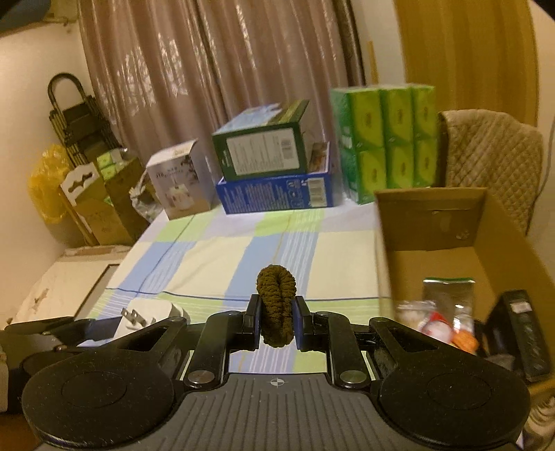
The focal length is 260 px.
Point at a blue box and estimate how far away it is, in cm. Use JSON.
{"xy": [295, 191], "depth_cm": 59.0}
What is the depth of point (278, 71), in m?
1.278
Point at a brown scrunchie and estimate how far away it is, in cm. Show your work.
Position in the image: (276, 288)
Endpoints: (276, 265), (276, 347)
Apparent size = 347 − 265 = 82 px
Real size ≈ 4.3 cm
Distance from the camera = focal length × real size ÷ apparent size = 260 × 4.3 ÷ 82 = 13.6 cm
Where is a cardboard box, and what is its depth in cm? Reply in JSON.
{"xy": [270, 139], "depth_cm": 52.0}
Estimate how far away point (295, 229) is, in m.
0.562
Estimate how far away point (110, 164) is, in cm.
127.8
